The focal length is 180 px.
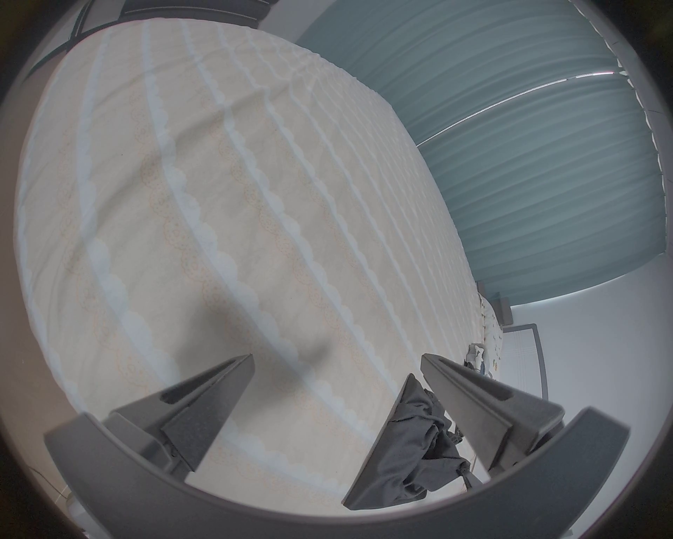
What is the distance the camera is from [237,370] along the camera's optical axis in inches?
2.84

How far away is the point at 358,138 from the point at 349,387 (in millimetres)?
453

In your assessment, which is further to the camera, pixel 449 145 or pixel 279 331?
pixel 449 145

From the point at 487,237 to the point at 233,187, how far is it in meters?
1.750

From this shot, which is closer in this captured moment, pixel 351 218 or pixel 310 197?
pixel 310 197

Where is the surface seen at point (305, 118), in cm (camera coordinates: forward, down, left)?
(23.7, -24.1, 4.8)

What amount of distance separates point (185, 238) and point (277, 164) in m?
0.128

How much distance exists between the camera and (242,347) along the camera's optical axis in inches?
4.69

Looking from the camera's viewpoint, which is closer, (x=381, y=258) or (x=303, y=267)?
(x=303, y=267)

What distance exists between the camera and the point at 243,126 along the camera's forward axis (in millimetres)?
158

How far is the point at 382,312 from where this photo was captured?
248mm

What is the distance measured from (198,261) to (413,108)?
167.0 centimetres

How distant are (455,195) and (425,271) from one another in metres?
1.256

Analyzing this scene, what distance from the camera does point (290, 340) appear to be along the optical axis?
0.483 feet

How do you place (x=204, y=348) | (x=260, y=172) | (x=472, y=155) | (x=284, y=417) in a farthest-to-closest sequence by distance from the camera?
(x=472, y=155), (x=260, y=172), (x=284, y=417), (x=204, y=348)

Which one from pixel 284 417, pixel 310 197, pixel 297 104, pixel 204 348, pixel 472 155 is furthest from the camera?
pixel 472 155

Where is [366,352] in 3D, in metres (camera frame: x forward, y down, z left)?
(0.207, 0.101, -0.037)

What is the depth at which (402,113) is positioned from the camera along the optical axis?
3.573 ft

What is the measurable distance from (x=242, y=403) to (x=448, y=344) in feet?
1.680

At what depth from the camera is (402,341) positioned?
0.888ft

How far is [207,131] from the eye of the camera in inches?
5.02

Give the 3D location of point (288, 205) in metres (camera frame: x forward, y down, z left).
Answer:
(0.180, -0.066, 0.049)

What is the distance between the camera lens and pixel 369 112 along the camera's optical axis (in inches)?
19.43
